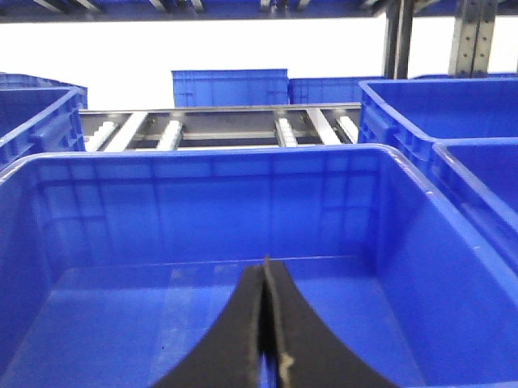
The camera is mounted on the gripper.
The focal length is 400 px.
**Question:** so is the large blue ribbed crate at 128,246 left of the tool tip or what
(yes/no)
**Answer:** yes

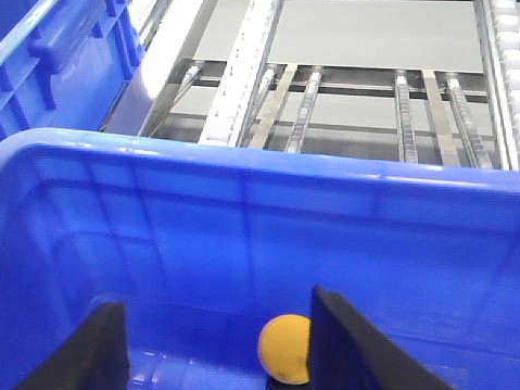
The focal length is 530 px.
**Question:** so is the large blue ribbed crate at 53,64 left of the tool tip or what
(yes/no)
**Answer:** yes

